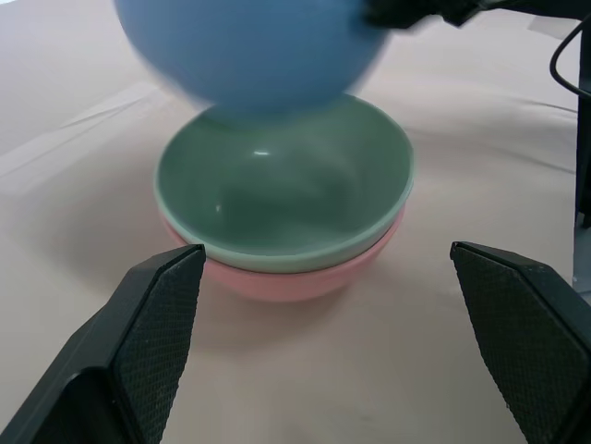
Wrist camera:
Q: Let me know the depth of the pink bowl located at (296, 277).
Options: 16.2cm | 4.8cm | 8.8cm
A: 16.2cm
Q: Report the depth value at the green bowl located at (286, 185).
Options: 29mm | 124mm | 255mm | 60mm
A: 255mm
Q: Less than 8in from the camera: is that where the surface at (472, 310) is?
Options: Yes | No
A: Yes
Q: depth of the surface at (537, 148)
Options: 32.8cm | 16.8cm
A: 32.8cm
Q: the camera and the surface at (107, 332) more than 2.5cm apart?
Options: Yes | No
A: Yes
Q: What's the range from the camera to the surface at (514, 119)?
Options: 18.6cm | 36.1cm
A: 36.1cm
